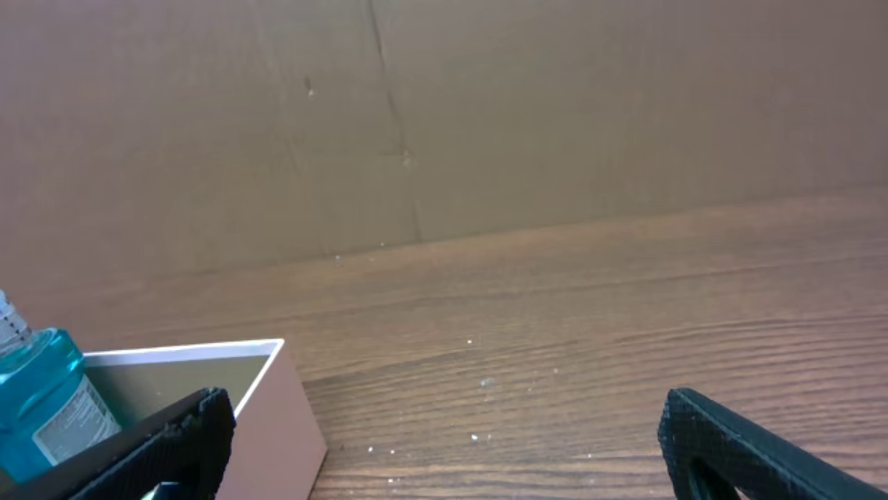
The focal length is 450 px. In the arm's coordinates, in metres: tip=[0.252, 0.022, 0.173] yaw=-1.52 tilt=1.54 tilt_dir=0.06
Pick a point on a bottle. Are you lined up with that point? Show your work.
Bottle: pixel (57, 418)
Spot straight below the gripper: below the picture
Error right in the picture ≈ -0.254 m
Error up in the picture ≈ 0.124 m
Picture right, in the arm's axes = (cos(yaw), sin(yaw)) = (cos(-1.52), sin(-1.52)) = (0.051, -0.999)
Picture up, in the arm's axes = (-sin(yaw), cos(yaw)) = (0.999, 0.051)
Move = error right · picture right + error up · picture up = -0.254 · (0.051, -0.999) + 0.124 · (0.999, 0.051) = (0.111, 0.260) m
Target = tip + move = (0.252, 0.022) + (0.111, 0.260) = (0.363, 0.282) m
Distance to move = √(0.111² + 0.260²) = 0.283 m
Lined up (within 0.02 m)? 0.283 ≥ 0.02, so no
